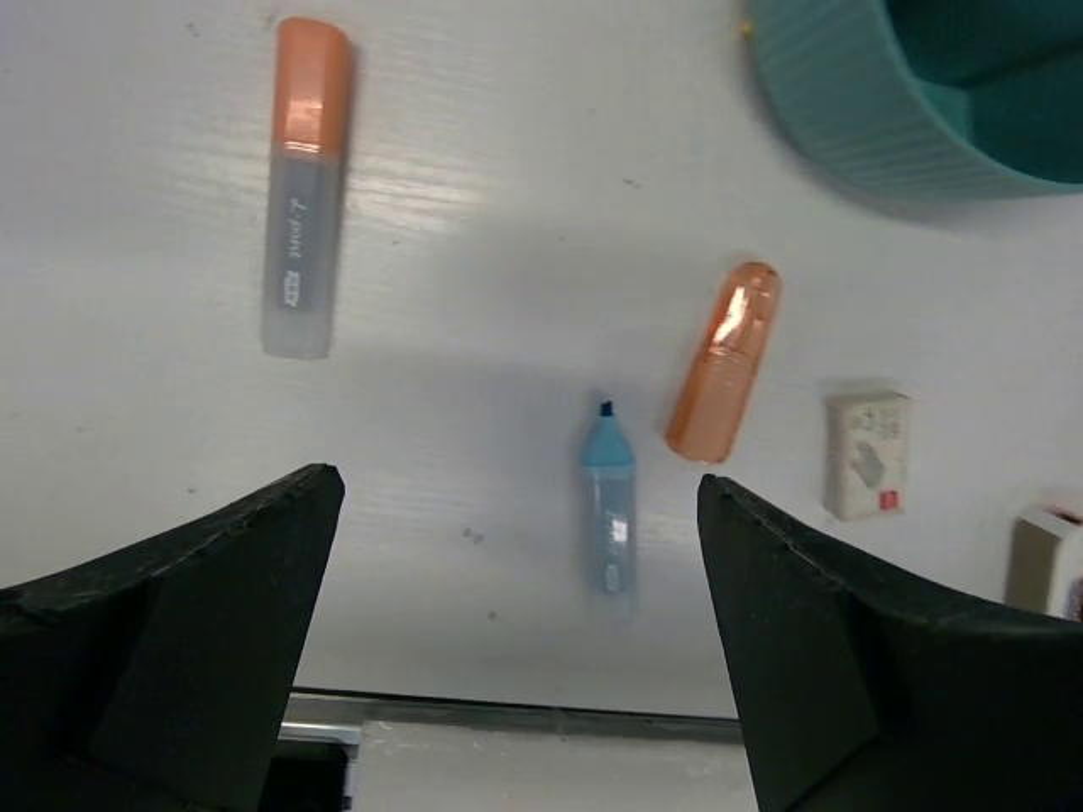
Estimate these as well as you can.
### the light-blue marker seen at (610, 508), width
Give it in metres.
0.02 metres.

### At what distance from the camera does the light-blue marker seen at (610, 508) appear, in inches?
11 inches.

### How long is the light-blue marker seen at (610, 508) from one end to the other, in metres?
0.09 metres.

